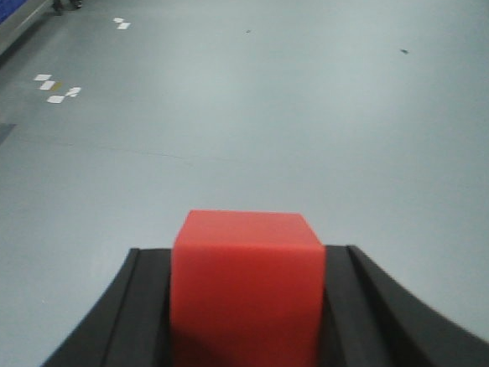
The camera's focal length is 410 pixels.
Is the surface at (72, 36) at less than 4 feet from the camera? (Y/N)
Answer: N
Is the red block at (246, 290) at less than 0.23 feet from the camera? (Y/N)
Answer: N
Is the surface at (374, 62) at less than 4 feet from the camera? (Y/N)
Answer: N
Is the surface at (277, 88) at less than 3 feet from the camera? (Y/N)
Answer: N
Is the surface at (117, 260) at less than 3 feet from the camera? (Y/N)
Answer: N
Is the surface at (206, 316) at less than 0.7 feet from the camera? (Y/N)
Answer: Y
